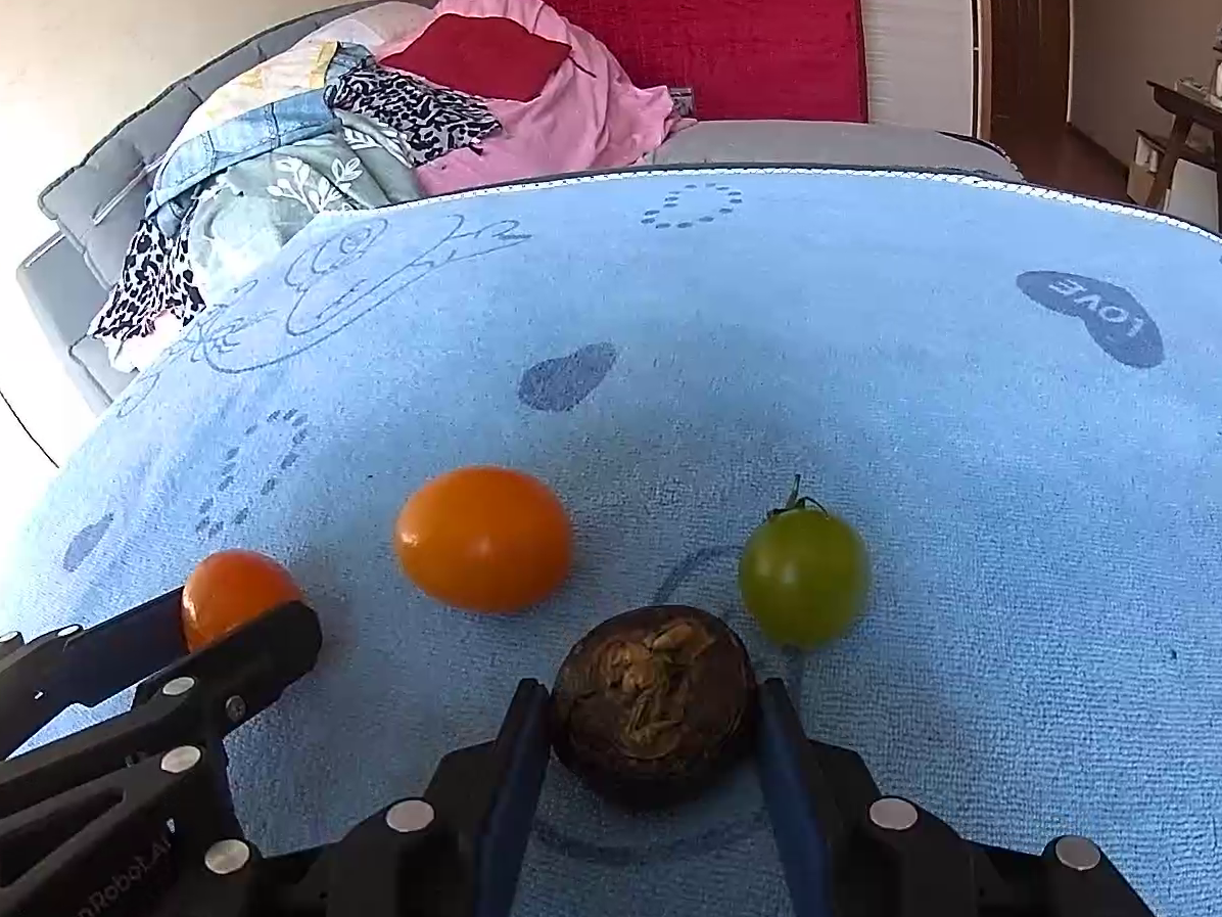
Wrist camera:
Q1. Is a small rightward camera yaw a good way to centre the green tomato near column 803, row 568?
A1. Yes.

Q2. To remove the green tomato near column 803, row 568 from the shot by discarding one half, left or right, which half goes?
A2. Right.

